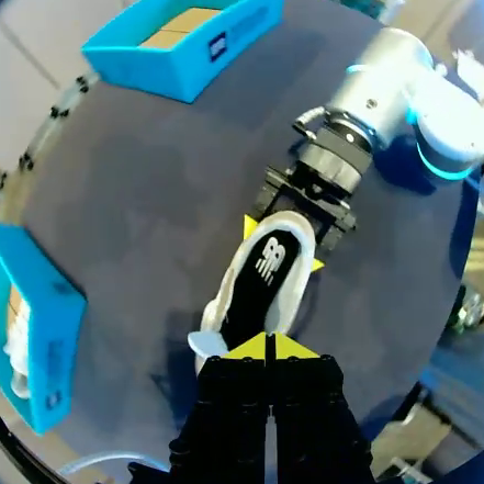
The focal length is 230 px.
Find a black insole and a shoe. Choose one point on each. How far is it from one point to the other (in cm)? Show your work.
Black insole: at (269, 261), depth ≈ 30.1 cm
Shoe: at (274, 291), depth ≈ 30.6 cm
Difference across the image ≈ 4.1 cm
Depth difference = 30.6 - 30.1 = 0.5 cm
Distance = √(difference across the image² + depth difference²) = √(4.1² + 0.5²) = 4.1 cm
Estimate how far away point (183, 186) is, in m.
0.346
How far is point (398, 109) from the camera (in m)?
0.211
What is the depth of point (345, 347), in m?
0.342
